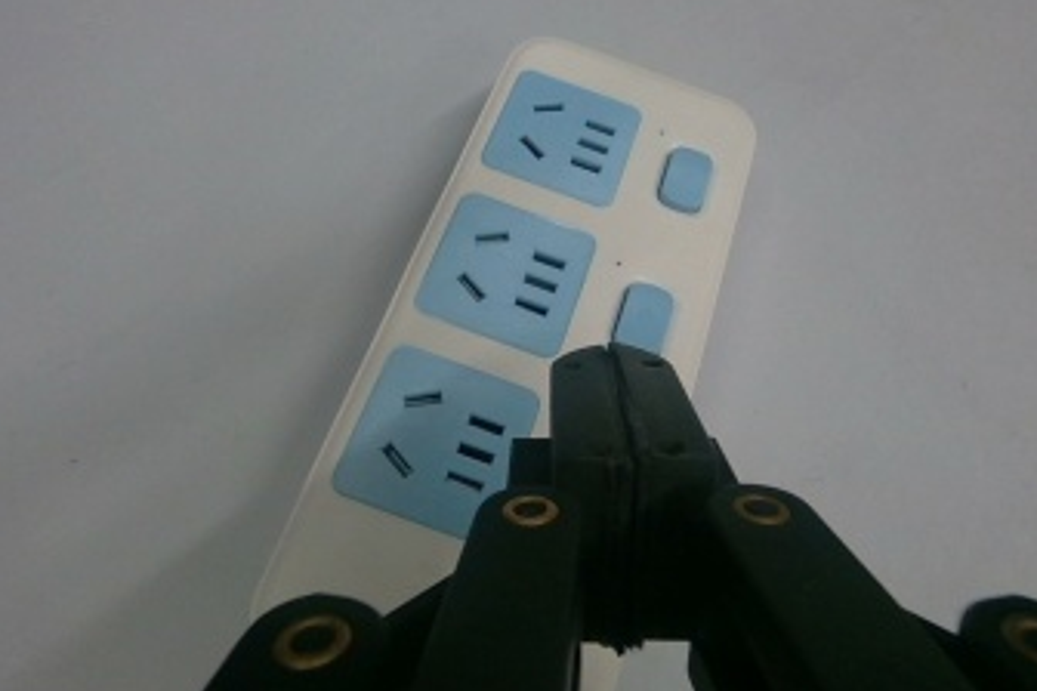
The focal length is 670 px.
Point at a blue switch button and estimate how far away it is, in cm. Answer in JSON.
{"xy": [643, 316], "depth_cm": 15.5}
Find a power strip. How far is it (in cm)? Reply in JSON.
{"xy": [507, 297], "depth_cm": 15.2}
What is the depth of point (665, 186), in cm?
16.7
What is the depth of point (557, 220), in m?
0.161
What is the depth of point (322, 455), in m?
0.135
